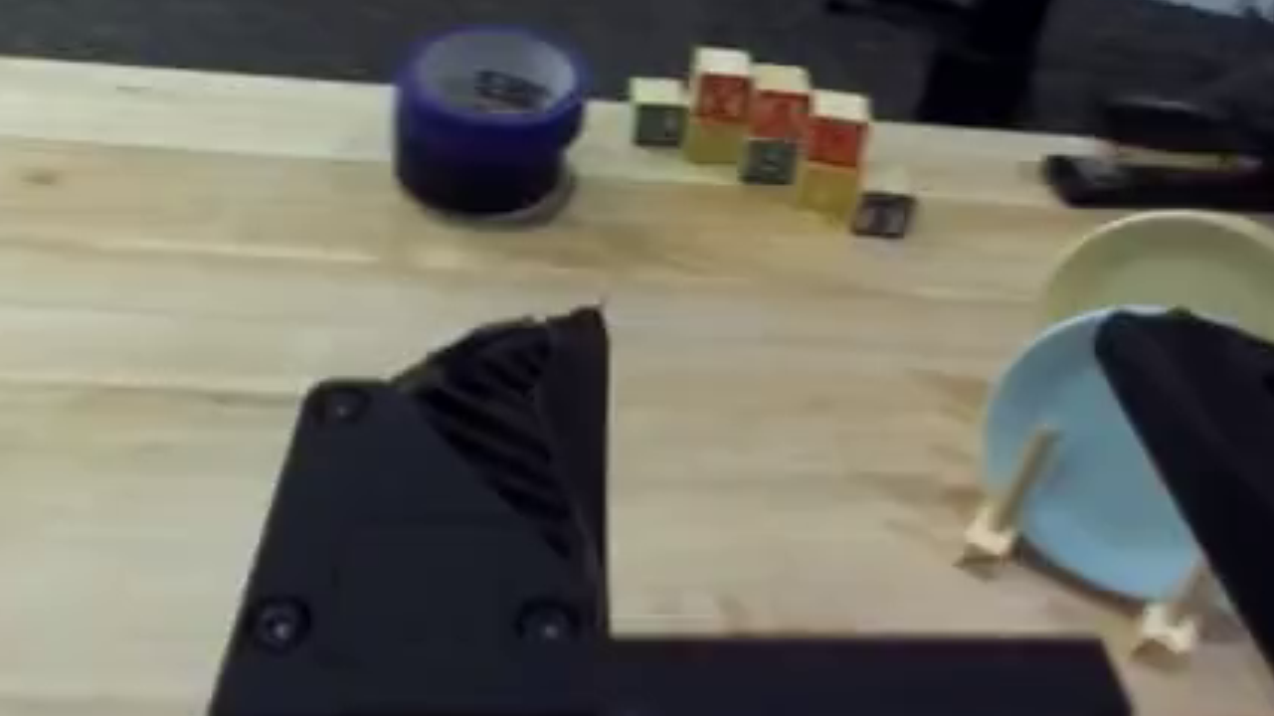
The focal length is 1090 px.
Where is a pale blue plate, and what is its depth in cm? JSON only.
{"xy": [1105, 526], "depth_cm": 40.7}
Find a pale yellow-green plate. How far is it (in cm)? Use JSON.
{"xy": [1197, 261], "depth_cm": 42.6}
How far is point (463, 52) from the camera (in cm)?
57.6
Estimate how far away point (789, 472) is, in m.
0.45
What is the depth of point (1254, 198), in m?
0.66
